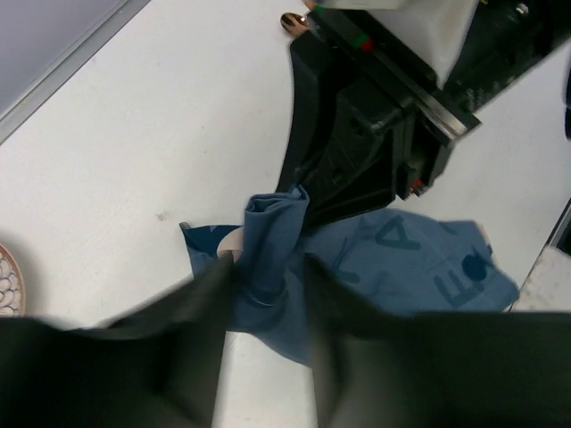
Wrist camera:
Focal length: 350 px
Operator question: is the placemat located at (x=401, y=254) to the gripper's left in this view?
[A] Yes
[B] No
B
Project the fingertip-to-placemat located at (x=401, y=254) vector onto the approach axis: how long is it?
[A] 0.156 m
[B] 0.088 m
A
